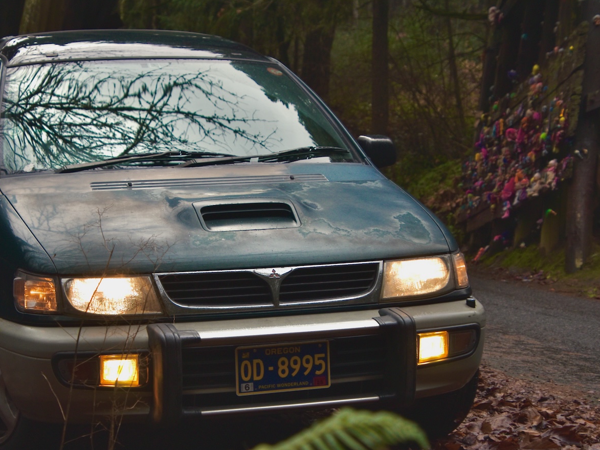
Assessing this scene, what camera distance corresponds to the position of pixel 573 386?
5.00 meters

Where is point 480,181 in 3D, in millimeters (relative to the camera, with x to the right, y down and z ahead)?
(2584, -626, 12386)

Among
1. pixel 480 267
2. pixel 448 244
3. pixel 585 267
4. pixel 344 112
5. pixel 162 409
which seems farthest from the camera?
pixel 344 112

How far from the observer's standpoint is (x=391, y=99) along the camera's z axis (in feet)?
66.9

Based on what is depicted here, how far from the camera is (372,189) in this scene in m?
3.85

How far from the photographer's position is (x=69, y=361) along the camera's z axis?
2940 mm

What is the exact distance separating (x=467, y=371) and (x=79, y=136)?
2.04 m

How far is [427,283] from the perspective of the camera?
11.1 feet

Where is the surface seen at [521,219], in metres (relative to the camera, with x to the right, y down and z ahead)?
(2.85, -0.08, 11.14)

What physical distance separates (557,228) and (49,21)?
624cm

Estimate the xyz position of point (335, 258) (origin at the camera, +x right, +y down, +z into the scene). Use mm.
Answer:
(132, 126, 3224)

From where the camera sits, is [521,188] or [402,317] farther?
[521,188]

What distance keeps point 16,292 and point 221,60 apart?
210 cm

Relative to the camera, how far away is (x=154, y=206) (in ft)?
11.1

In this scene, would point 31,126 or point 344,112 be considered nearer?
point 31,126

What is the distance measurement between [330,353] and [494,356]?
3031 mm

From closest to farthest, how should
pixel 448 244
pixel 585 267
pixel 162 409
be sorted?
1. pixel 162 409
2. pixel 448 244
3. pixel 585 267

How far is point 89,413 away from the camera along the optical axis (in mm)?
3005

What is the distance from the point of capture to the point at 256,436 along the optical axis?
3950 millimetres

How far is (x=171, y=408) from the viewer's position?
290 cm

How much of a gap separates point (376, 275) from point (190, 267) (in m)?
0.72

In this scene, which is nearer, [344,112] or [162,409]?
[162,409]

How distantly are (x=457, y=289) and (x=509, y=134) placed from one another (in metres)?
8.24
